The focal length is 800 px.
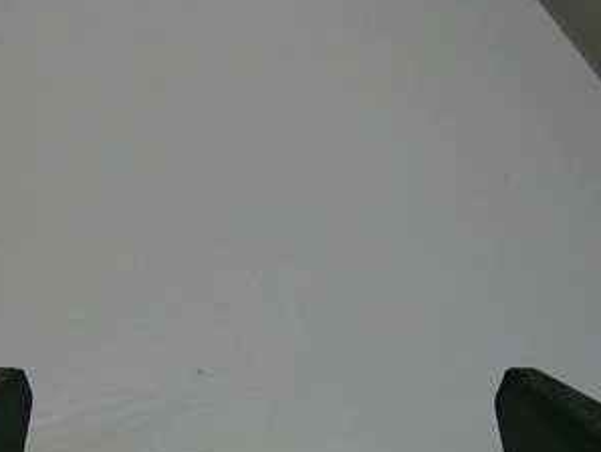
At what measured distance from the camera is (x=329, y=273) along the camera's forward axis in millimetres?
358

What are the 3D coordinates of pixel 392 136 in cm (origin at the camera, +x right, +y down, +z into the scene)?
(4.8, -4.6, 42.2)

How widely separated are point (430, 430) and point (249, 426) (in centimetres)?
7.7

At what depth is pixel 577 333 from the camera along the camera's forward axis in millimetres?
379

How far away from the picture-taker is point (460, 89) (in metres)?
0.460

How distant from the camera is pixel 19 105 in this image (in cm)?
36.5

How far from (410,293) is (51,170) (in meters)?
0.170

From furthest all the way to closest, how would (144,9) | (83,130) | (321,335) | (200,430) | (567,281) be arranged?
(144,9)
(567,281)
(83,130)
(321,335)
(200,430)

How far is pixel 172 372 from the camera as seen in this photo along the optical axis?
0.310 meters

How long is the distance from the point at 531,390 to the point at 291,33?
344mm

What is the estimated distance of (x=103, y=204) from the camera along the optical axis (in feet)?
1.136

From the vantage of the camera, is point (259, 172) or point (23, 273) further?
point (259, 172)

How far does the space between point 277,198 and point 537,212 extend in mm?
141

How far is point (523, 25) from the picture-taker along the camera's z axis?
0.515 m

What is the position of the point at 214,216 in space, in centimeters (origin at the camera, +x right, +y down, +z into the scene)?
(-3.9, -0.4, 35.9)

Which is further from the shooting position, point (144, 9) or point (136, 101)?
point (144, 9)

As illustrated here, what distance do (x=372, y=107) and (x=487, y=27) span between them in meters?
0.122

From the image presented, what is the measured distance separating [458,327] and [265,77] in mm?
164

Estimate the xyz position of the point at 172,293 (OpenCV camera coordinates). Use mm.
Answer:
(-54, 29, 330)

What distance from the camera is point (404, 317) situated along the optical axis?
0.356 metres

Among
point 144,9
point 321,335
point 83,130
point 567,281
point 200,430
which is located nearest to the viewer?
point 200,430

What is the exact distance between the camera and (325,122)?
1.358 ft

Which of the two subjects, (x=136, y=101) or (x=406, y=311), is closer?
(x=406, y=311)
